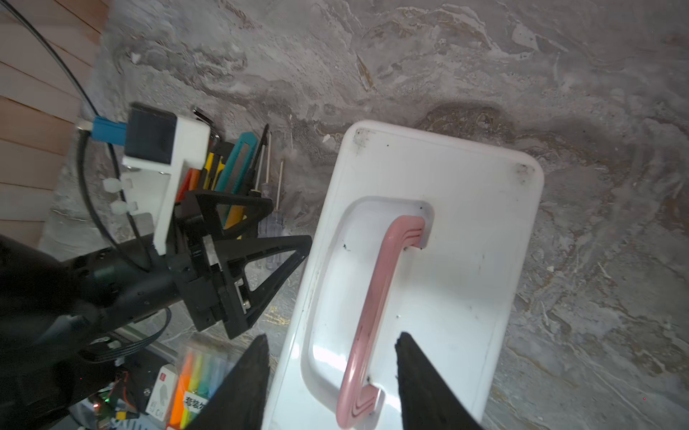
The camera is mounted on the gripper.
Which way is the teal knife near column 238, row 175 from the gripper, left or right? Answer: left
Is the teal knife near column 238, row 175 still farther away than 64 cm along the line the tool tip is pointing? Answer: no
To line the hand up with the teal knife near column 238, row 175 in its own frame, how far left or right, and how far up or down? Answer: 12.3 cm left / 2.4 cm down
